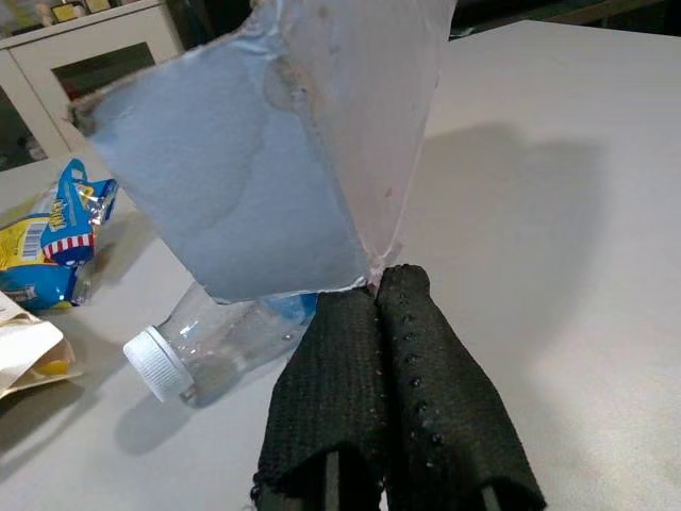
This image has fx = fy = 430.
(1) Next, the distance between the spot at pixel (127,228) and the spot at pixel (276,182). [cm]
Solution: The Euclidean distance from the spot at pixel (127,228) to the spot at pixel (276,182) measures 32.1 cm.
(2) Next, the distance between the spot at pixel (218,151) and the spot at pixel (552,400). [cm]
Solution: The Euclidean distance from the spot at pixel (218,151) to the spot at pixel (552,400) measures 13.8 cm.
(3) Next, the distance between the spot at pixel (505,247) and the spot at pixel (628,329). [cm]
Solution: The Euclidean distance from the spot at pixel (505,247) to the spot at pixel (628,329) measures 6.9 cm.
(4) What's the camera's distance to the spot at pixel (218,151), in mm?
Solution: The spot at pixel (218,151) lies at roughly 63 mm from the camera.
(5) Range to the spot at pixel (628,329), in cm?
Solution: The z-distance from the camera to the spot at pixel (628,329) is 16.2 cm.
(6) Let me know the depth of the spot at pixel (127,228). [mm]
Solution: The depth of the spot at pixel (127,228) is 345 mm.
